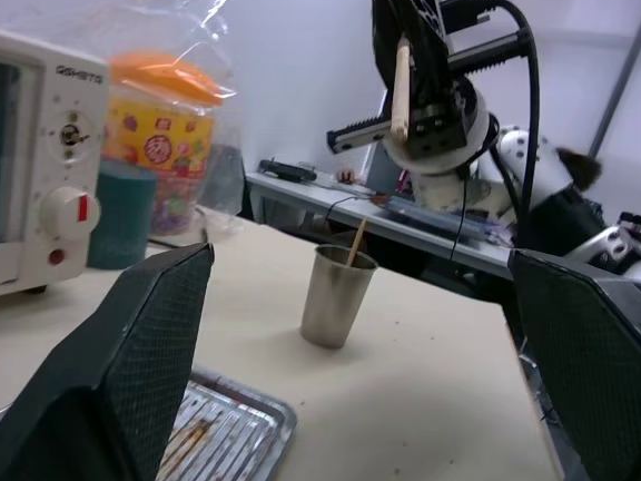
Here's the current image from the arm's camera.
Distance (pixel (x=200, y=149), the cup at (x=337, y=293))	11.1 inches
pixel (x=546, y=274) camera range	3.4 inches
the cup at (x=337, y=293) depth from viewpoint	15.7 inches
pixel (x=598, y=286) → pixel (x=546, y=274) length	0.6 inches
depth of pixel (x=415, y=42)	9.3 inches
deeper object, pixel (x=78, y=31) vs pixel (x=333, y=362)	Pixel (x=78, y=31)
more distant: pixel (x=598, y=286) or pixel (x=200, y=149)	Pixel (x=200, y=149)
